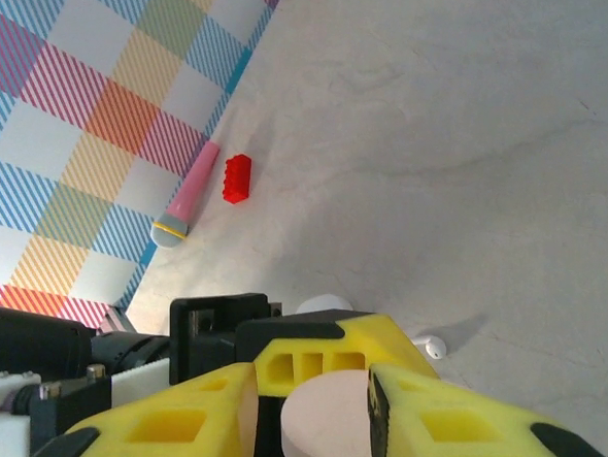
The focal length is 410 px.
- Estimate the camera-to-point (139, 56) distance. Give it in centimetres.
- about 62.5 cm
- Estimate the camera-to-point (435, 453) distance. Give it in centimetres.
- about 5.6 cm
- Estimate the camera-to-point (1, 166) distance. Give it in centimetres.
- about 55.8 cm
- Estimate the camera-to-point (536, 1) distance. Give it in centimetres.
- about 36.9 cm
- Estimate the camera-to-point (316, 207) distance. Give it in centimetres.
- about 46.6 cm
